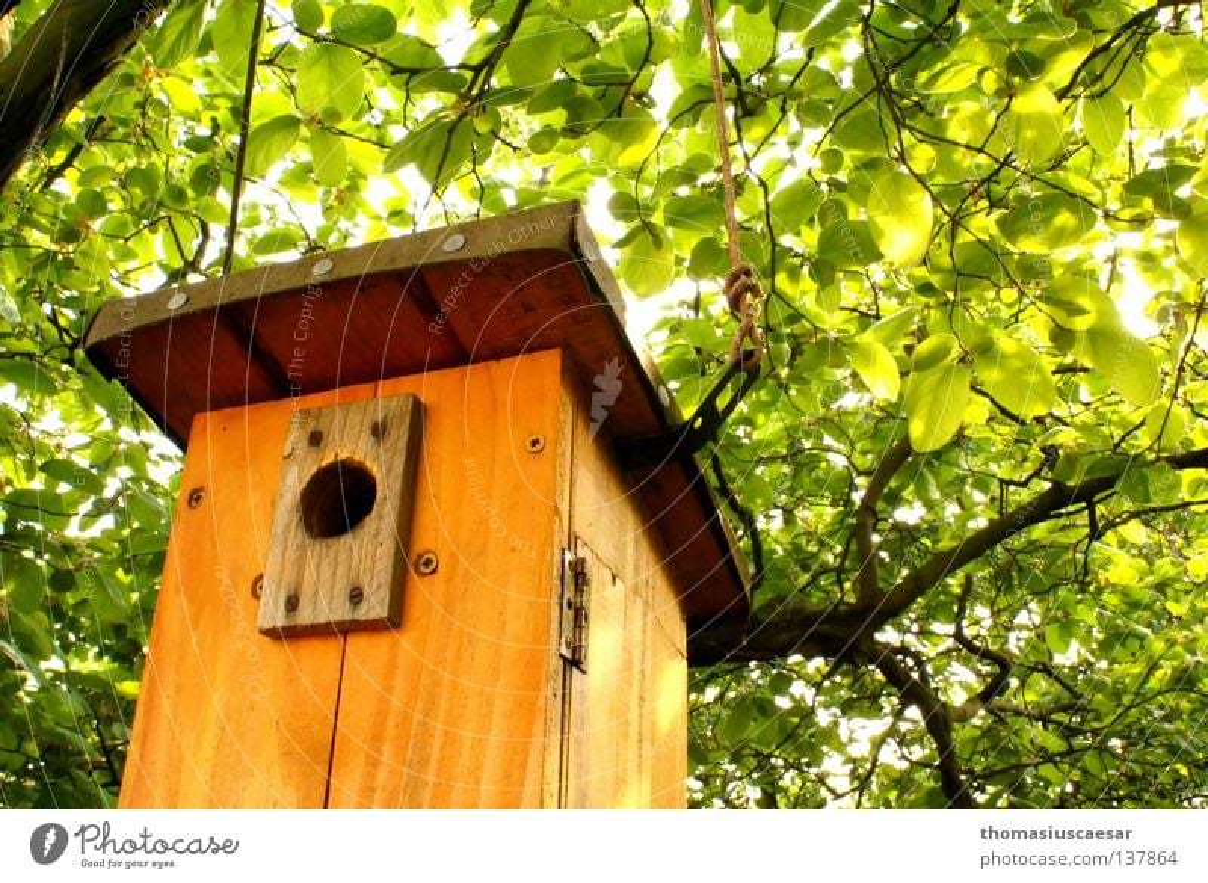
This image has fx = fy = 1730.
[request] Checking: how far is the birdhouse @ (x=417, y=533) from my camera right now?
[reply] 67.8 cm.
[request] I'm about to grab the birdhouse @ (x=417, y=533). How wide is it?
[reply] 22.6 cm.
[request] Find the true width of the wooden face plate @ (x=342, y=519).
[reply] 5.3 cm.
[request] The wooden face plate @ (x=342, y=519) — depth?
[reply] 71.1 cm.
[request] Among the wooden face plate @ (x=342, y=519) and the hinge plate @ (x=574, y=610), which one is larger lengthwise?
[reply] The wooden face plate.
